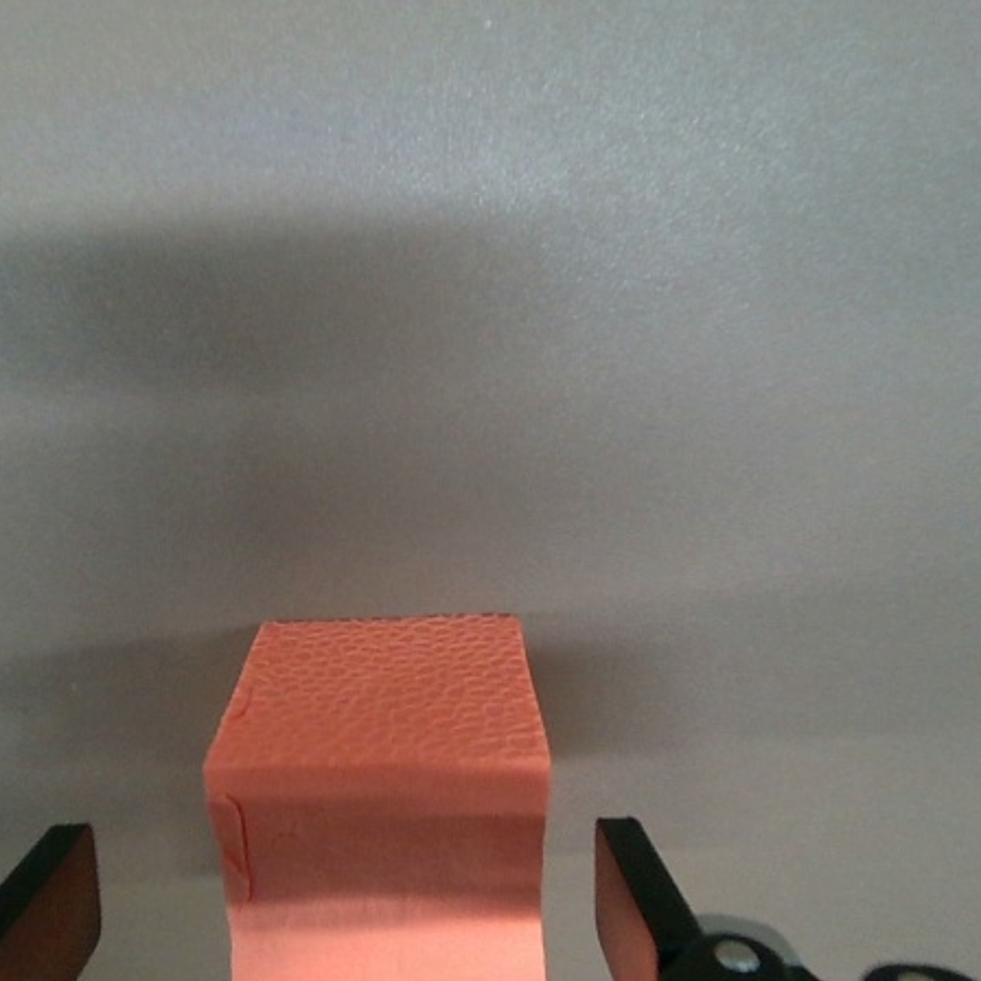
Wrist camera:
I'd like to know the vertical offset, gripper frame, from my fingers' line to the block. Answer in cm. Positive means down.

-2.5

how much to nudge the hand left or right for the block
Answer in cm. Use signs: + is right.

0.6

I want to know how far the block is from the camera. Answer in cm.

13.6

